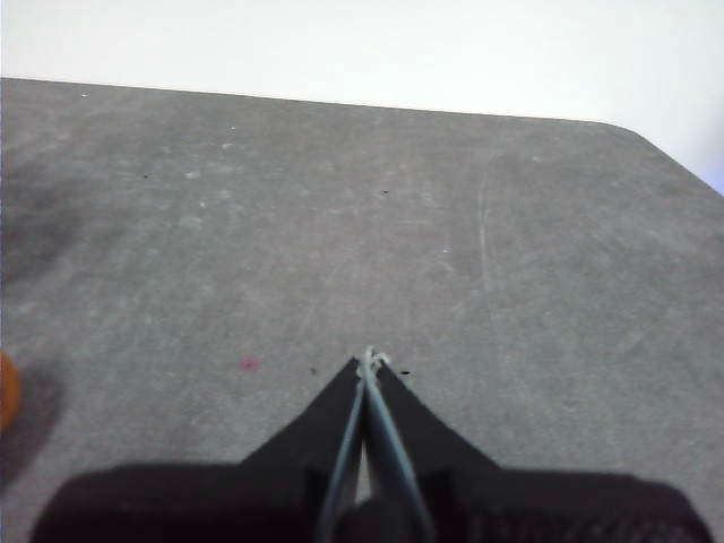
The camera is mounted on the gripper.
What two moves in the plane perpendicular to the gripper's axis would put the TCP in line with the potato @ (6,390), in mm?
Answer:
164 mm to the left; 62 mm down.
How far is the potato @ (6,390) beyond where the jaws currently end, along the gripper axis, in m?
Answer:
0.080 m.
